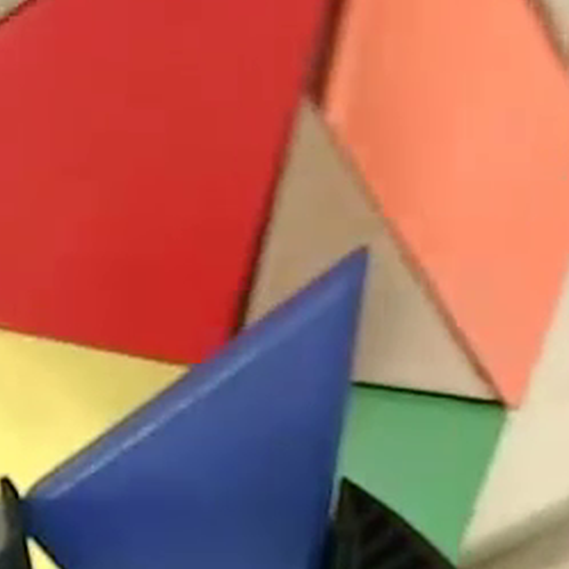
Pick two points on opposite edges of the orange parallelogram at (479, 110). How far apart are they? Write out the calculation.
Actual size ~ 2.3 cm
Opposite edges: (358, 172), (566, 66)
Size in the image = sqrt((566 - 358)**2 + (172 - 66)**2) = 233 px
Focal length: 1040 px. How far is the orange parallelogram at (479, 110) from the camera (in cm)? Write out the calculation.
Depth = focal length * actual size / size in the image = 1040 * 2.3 / 233 = 10.3 cm
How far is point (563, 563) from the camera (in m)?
0.13
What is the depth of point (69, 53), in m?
0.10
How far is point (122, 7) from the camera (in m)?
0.10
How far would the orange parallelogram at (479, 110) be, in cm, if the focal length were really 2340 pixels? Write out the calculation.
Depth = focal length * actual size / size in the image = 2340 * 2.3 / 233 = 23.1 cm
